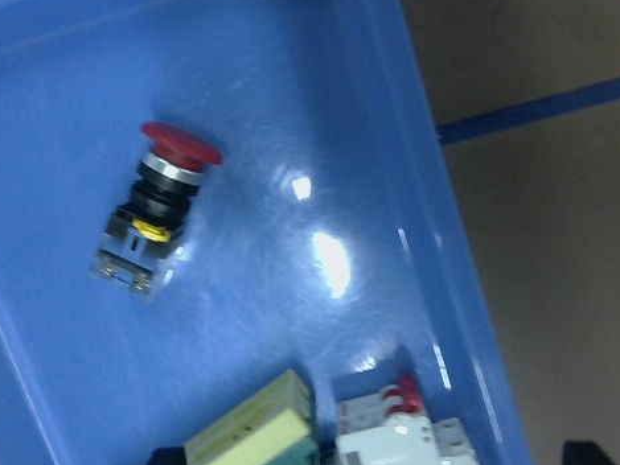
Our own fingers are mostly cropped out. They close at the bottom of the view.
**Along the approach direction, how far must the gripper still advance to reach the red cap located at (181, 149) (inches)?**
Estimated 4 in.

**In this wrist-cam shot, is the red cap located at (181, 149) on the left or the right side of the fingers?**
Confirmed: left.

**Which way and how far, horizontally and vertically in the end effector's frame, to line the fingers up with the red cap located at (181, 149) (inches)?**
Move 3 in to the left and 3 in up.

